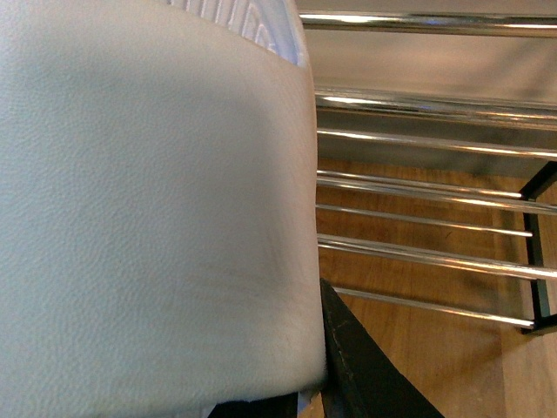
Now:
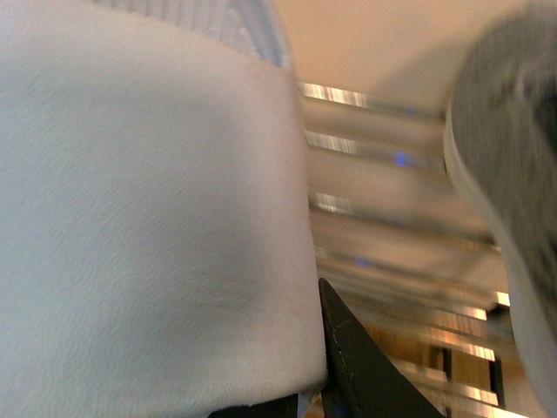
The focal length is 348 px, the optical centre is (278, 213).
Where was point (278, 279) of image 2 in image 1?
moved
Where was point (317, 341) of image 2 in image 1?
on the gripper
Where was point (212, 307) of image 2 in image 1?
moved
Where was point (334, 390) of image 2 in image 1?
on the gripper
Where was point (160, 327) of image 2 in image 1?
moved
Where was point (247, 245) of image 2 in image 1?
moved
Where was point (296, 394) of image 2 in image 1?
on the gripper
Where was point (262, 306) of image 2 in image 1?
moved
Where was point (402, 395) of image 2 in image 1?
on the gripper
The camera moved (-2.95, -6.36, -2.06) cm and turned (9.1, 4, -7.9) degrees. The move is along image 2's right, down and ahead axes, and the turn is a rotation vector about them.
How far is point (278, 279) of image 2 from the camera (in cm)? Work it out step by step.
Match in image 1: it moved, so can't triangulate
Depth by eye ≈ 7.2 cm
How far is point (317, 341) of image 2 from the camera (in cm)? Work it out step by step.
Match in image 1: it moves with the camera, so can't triangulate
Depth by eye ≈ 7.3 cm
